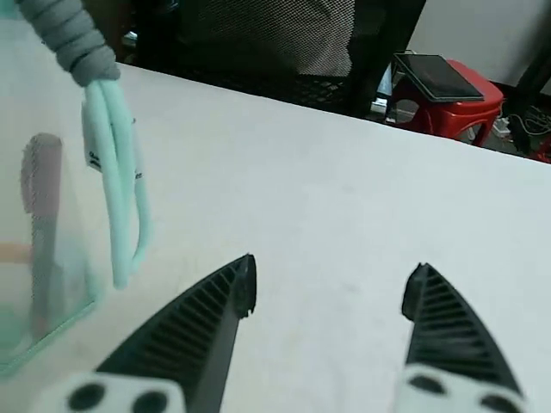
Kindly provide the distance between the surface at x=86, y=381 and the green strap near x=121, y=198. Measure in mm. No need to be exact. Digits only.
112
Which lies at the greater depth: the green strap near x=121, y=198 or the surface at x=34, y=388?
surface at x=34, y=388
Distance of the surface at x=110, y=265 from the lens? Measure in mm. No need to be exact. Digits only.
295
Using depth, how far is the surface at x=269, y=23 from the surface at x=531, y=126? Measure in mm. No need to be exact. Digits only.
1885
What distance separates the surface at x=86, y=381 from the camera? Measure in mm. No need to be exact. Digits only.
76
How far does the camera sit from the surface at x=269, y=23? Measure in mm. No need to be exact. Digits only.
598
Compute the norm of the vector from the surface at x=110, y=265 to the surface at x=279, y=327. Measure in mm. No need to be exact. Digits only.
136
